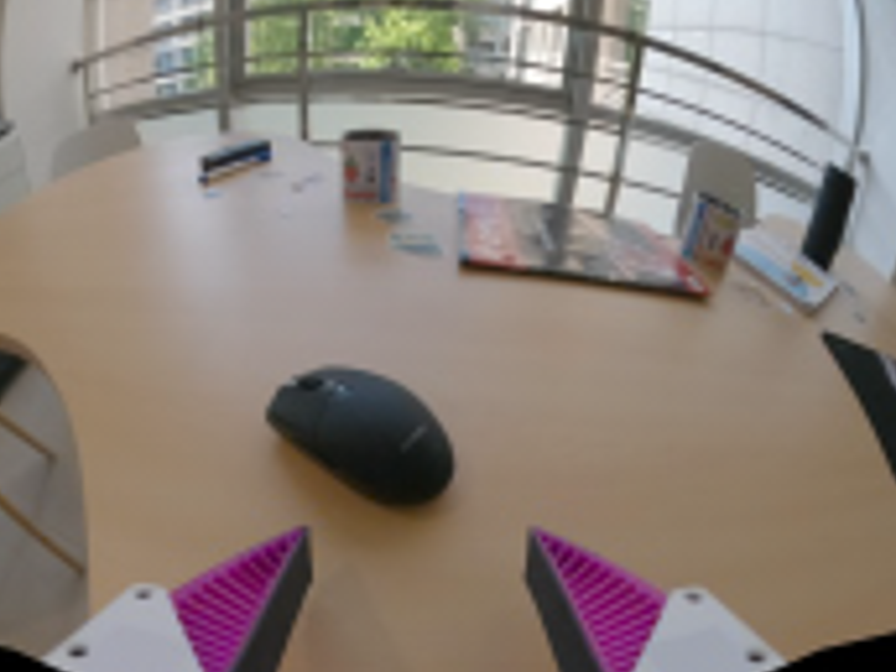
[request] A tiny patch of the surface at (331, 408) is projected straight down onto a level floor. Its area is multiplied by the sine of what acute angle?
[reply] approximately 65 deg
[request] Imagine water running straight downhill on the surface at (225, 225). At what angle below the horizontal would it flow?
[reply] approximately 0 deg
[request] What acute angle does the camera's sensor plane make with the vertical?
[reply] approximately 37 deg
